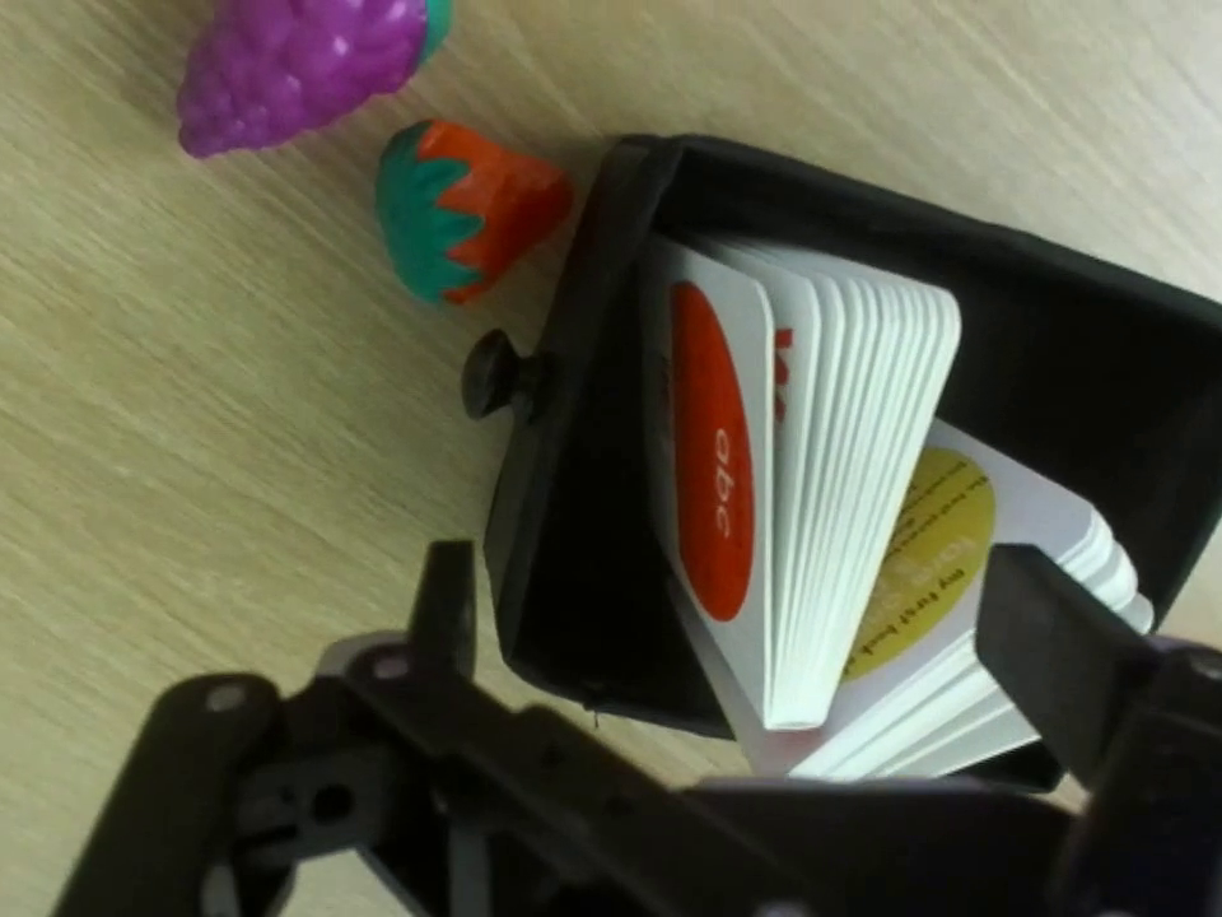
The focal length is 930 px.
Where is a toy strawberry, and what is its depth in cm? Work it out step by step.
Pixel: (502, 210)
Edge pixels: (424, 300), (493, 142)
Size in the image = sqrt((493 - 424)**2 + (300 - 142)**2) = 172 px
Physical size ~ 4.2 cm
Depth = focal length * physical size / size in the image = 930 * 4.2 / 172 = 22.7 cm
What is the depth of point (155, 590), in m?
0.294
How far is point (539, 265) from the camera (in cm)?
26.8
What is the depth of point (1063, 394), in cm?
28.0
